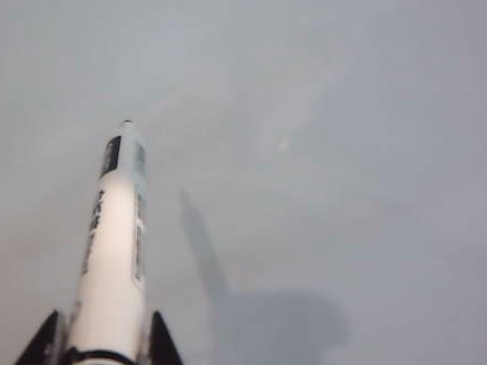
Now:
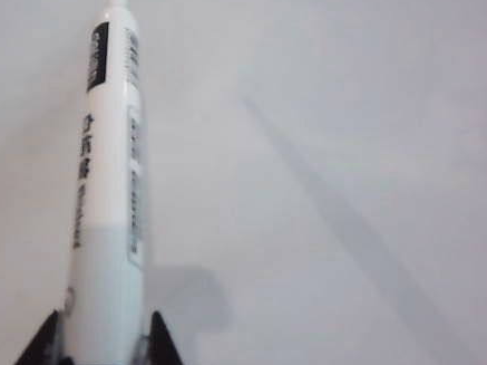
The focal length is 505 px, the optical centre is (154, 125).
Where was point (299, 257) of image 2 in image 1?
[230, 322]
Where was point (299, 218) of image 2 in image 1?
[226, 298]
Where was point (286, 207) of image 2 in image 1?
[219, 290]
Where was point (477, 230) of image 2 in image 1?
[321, 316]
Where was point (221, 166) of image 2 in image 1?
[180, 262]
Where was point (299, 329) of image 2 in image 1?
out of view
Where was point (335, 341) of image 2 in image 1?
out of view
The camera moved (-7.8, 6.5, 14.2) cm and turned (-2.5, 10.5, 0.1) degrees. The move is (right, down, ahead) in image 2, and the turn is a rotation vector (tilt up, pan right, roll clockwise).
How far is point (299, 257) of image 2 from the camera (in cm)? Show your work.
Same point in image 1: (230, 322)
Lens distortion: small
Corrected for the turn = (230, 322) rotated by (2.5, -10.5, -0.1) degrees = (137, 295)
Shift in x = 137 - 299 = -162 px
Pixels from centre = 137 - 154 = -17 px
Depth = (focal length * move right - pixels from centre * move ahead) / shift = (505 * (-7.8) - (-17) * 14.2) / (-162) = (-3939 - (-241.4)) / (-162) = -3697.6 / (-162) = 22.8 cm
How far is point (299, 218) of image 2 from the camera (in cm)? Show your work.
Same point in image 1: (226, 298)
Lens distortion: small
Corrected for the turn = (226, 298) rotated by (2.5, -10.5, -0.1) degrees = (133, 272)
Shift in x = 133 - 299 = -166 px
Pixels from centre = 133 - 154 = -21 px
Depth = (focal length * move right - pixels from centre * move ahead) / shift = (505 * (-7.8) - (-21) * 14.2) / (-166) = (-3939 - (-298.2)) / (-166) = -3640.8 / (-166) = 21.9 cm
